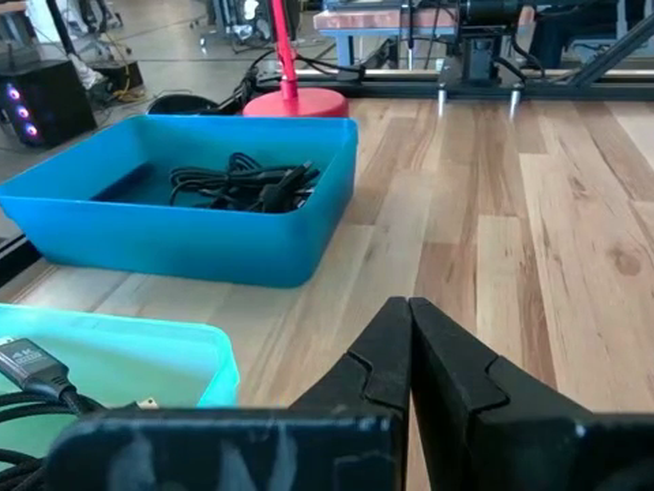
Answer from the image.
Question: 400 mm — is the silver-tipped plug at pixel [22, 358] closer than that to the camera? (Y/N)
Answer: Y

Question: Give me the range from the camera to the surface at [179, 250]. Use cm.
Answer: 33.2 cm

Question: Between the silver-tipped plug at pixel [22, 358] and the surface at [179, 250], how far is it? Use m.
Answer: 0.126 m

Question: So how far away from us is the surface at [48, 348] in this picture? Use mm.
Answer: 239 mm

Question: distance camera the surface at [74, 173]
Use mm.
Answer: 429 mm

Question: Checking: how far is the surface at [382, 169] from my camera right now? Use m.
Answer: 0.485 m

